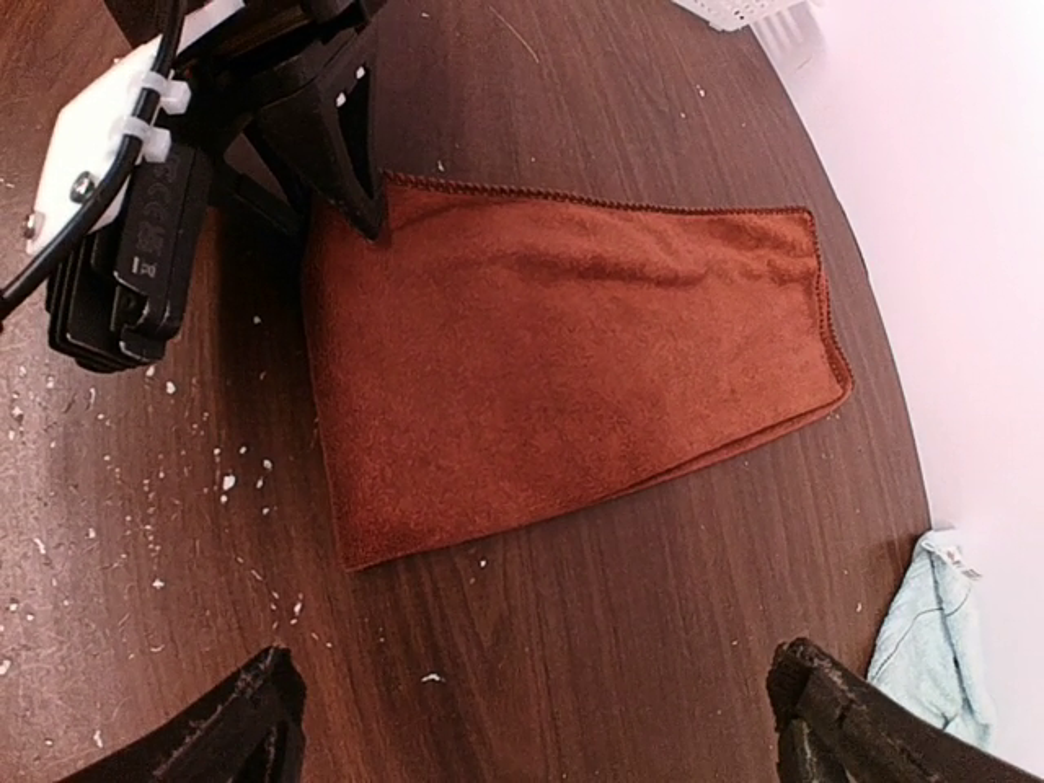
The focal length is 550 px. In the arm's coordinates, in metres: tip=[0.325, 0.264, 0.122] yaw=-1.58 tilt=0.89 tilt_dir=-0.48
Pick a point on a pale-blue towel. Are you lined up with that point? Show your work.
Pale-blue towel: at (933, 637)
Going straight down, the gripper lands at: (390, 634)
Gap right in the picture: about 0.414 m
Gap up in the picture: about -0.056 m
Picture right, in the arm's axes = (cos(yaw), sin(yaw)) = (cos(-1.58), sin(-1.58)) = (-0.009, -1.000)
Picture up, in the arm's axes = (-sin(yaw), cos(yaw)) = (1.000, -0.009)
Move = gap right * picture right + gap up * picture up = 0.414 * (-0.009, -1.000) + (-0.056) * (1.000, -0.009) = (-0.060, -0.413) m
Goal = tip + move = (0.325, 0.264) + (-0.060, -0.413) = (0.265, -0.149) m
Distance to move = sqrt((-0.060)^2 + (-0.413)^2) = 0.417 m
Lined up (within 0.02 m)? 0.417 >= 0.02, so no
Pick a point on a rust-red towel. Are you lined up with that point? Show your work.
Rust-red towel: at (555, 359)
Going straight down, the gripper lands at: (390, 634)
Gap right in the picture: about 0.061 m
Gap up in the picture: about 0.111 m
Picture right, in the arm's axes = (cos(yaw), sin(yaw)) = (cos(-1.58), sin(-1.58)) = (-0.009, -1.000)
Picture up, in the arm's axes = (-sin(yaw), cos(yaw)) = (1.000, -0.009)
Move = gap right * picture right + gap up * picture up = 0.061 * (-0.009, -1.000) + 0.111 * (1.000, -0.009) = (0.110, -0.062) m
Goal = tip + move = (0.325, 0.264) + (0.110, -0.062) = (0.435, 0.202) m
Distance to move = sqrt(0.110^2 + (-0.062)^2) = 0.126 m
Lined up (within 0.02 m)? 0.126 >= 0.02, so no
